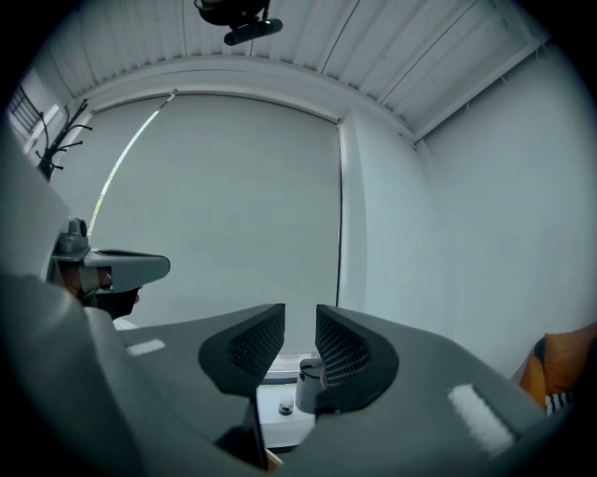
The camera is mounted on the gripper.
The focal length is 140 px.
How much more distant than the point at 377,229 is the point at 347,191?
A) 403 millimeters
B) 97 millimeters
C) 197 millimeters
C

How much more distant than the point at 235,238 is the point at 415,134?
A) 200 millimeters
B) 420 millimeters
B

Has the point at 360,215 got more than 420 millimeters of space between it and the camera?
A) Yes
B) No
A

Give the depth of the point at 417,265 relative to the camera.
A) 1547 millimeters
B) 761 millimeters
B

distance camera the point at 217,191
A) 331 millimeters
B) 712 millimeters
B

Any idea how far the point at 415,134 is from the point at 217,191?
A) 2028 millimeters
B) 1138 millimeters
A

